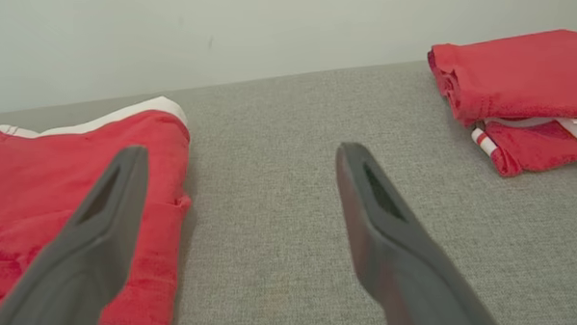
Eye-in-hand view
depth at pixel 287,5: 60.3 cm.
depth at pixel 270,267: 25.2 cm.
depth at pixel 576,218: 25.9 cm.
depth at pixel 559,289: 22.5 cm.
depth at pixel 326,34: 62.1 cm.
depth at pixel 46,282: 7.0 cm.
